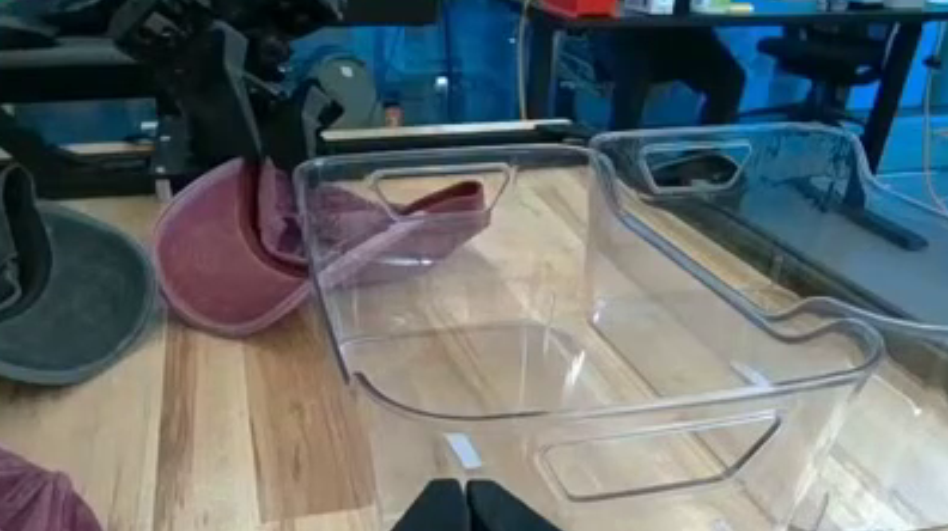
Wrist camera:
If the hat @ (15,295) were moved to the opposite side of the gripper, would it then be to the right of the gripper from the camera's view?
Yes.
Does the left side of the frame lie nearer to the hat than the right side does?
Yes.
